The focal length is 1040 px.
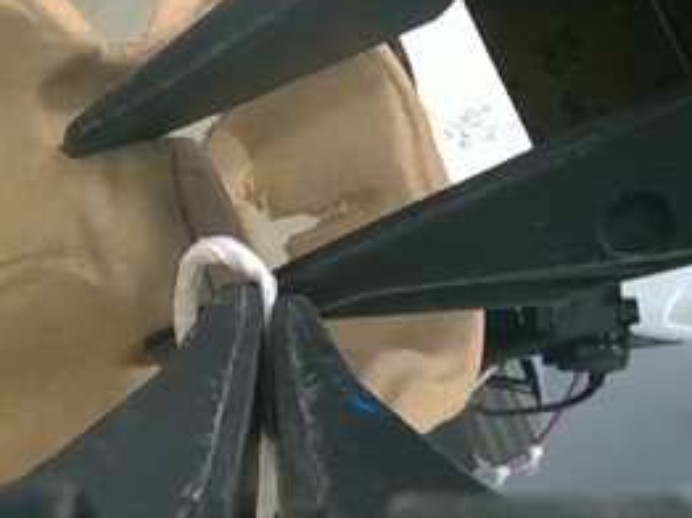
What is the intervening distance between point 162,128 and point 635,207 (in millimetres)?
78

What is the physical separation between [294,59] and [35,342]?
6.2 cm

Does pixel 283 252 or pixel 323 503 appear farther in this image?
pixel 283 252

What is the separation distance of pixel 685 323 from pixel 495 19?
1.335 feet

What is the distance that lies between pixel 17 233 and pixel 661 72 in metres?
0.103

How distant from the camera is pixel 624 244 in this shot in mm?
131

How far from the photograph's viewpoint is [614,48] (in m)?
0.160

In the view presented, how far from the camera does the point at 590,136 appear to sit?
13.0 cm

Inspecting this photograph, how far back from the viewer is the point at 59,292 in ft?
0.534

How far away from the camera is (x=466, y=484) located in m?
0.080

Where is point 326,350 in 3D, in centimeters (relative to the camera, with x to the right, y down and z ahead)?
(-0.2, 1.0, 11.6)

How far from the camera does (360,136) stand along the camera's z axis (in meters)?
0.238

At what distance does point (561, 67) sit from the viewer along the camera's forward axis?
0.173 metres

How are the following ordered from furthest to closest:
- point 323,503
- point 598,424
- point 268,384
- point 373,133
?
point 598,424, point 373,133, point 268,384, point 323,503

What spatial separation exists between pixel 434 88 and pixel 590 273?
58.9 cm

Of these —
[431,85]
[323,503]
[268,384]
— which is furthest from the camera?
[431,85]

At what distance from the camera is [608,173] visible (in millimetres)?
129

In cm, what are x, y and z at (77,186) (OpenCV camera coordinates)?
(-4.3, -1.2, 16.4)

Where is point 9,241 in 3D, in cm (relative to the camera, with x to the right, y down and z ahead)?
(-5.5, -0.3, 16.5)

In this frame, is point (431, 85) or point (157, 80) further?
point (431, 85)

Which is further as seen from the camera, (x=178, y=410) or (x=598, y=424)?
(x=598, y=424)

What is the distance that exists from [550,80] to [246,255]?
0.206ft

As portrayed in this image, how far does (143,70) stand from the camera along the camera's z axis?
155mm
